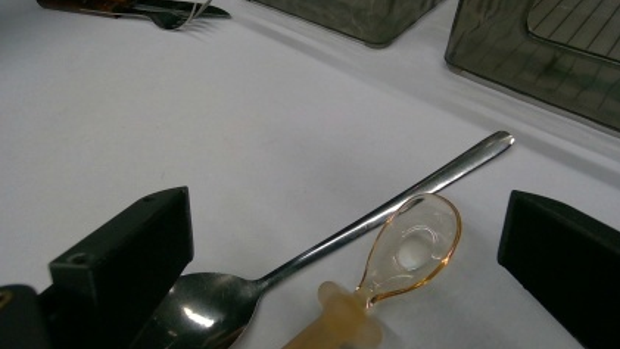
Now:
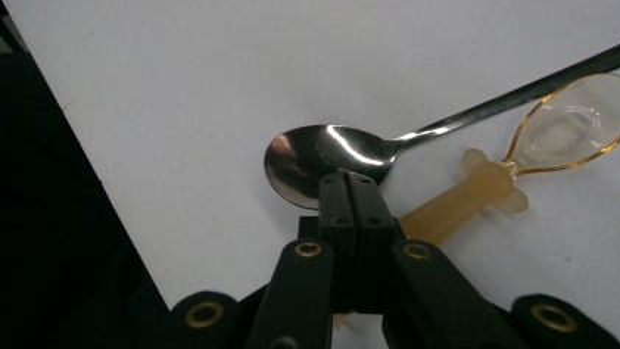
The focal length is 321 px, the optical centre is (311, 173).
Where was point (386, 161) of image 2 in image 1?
[250, 304]
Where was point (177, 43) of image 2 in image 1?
[57, 201]
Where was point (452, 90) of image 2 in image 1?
[314, 220]
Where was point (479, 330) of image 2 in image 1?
on the gripper
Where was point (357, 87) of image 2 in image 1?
[226, 227]
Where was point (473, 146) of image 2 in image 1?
[334, 275]
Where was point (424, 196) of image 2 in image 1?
[289, 338]
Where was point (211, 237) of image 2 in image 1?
out of view
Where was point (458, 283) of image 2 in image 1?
on the gripper
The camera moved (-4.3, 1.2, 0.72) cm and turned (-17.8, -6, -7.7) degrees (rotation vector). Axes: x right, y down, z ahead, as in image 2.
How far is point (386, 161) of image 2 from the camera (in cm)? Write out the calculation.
Match in image 1: (250, 304)
Lens distortion: small
Without the rotation = (250, 304) rotated by (17.8, 6, 7.7) degrees = (278, 191)
Parallax in x = 278 - 386 = -108 px
Pixels from centre = 278 - 311 = -33 px
Depth = (focal length × move right - pixels from centre × move ahead) / parallax = (321 × (-4.3) - (-33) × 0.72) / (-108) = (-1380.3 - (-23.76)) / (-108) = -1356.54 / (-108) = 12.6 cm
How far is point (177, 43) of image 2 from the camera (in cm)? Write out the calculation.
Match in image 1: (57, 201)
Lens distortion: small
Without the rotation = (57, 201) rotated by (17.8, 6, 7.7) degrees = (105, 70)
Parallax in x = 105 - 177 = -72 px
Pixels from centre = 105 - 311 = -206 px
Depth = (focal length × move right - pixels from centre × move ahead) / parallax = (321 × (-4.3) - (-206) × 0.72) / (-72) = (-1380.3 - (-148.32)) / (-72) = -1231.98 / (-72) = 17.1 cm
